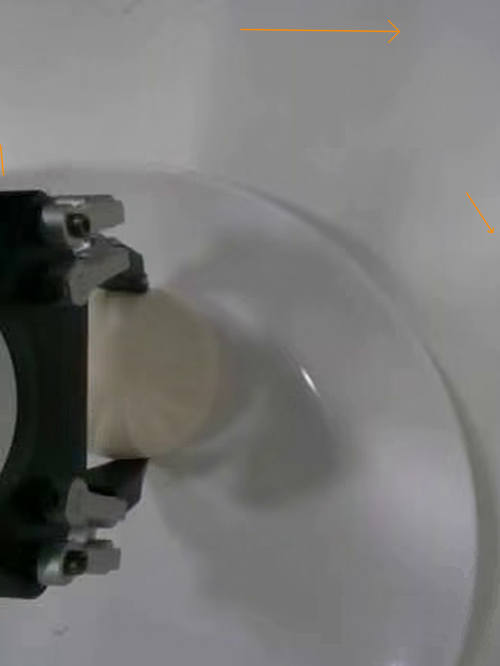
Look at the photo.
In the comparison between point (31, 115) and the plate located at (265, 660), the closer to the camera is the plate located at (265, 660).
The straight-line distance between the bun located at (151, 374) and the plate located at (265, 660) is 13.8cm.
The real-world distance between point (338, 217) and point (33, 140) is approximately 15.4cm.
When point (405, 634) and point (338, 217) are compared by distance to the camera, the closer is point (405, 634).
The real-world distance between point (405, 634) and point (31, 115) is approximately 29.6cm.
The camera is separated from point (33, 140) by 25.7cm.
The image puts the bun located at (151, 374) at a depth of 23.1cm.
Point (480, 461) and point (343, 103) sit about 18.6cm from each other.
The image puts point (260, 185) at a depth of 25.5cm.
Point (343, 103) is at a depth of 26.0cm.
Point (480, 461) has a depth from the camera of 23.9cm.
